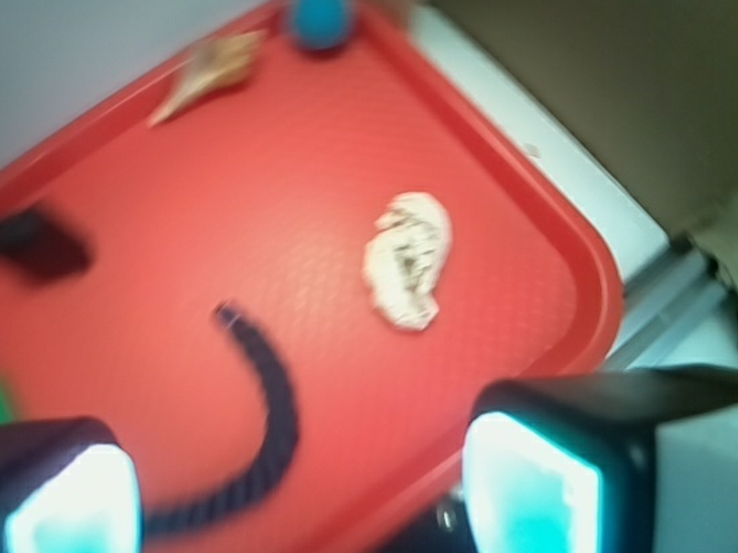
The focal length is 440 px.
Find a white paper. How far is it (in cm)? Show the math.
Position in the image: (408, 261)
Edge pixels: (393, 325), (418, 191)
Size in the image = sqrt((418 - 393)^2 + (325 - 191)^2) = 136 px
Real size ≈ 7.8 cm
Distance = focal length * real size / size in the image = 440 * 7.8 / 136 = 25.2 cm
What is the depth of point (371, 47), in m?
0.29
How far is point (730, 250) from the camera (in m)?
0.22
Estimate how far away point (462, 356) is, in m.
0.23
